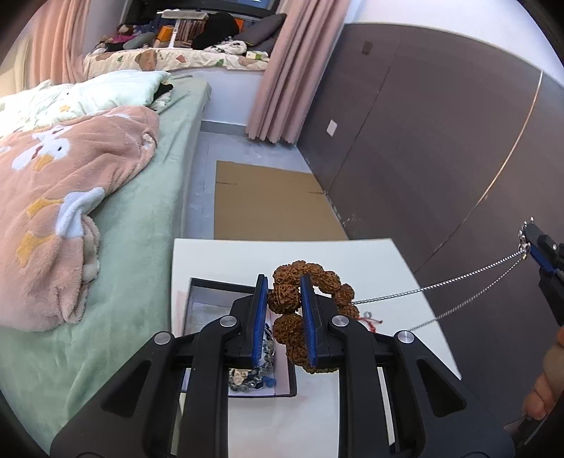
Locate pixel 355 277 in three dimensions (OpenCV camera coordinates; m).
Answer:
(0.126, 0.088, 0.353)

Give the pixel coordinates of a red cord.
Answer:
[370, 321]

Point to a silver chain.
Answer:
(441,284)

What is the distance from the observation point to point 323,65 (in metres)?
1.24

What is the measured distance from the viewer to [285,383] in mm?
173

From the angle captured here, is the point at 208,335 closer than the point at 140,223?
Yes

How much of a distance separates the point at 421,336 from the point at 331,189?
110.4cm

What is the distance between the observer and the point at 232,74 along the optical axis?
1.27 metres

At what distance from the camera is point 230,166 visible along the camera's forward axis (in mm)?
1292

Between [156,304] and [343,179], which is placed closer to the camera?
[156,304]

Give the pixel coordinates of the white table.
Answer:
(381,264)

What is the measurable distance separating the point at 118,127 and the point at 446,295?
1079mm

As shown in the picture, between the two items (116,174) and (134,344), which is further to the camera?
(116,174)

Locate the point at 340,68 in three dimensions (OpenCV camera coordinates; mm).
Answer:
(410, -1109, 1181)

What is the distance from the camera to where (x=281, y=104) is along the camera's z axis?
1.40m

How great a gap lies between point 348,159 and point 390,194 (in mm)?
377

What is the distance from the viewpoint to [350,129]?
113.7 centimetres

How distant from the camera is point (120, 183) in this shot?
1.049 feet

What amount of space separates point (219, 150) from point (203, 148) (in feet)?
0.37

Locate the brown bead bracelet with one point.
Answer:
(286, 298)

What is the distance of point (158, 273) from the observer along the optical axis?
0.26 meters

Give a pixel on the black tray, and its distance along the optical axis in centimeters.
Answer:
(212, 285), 21.2 centimeters
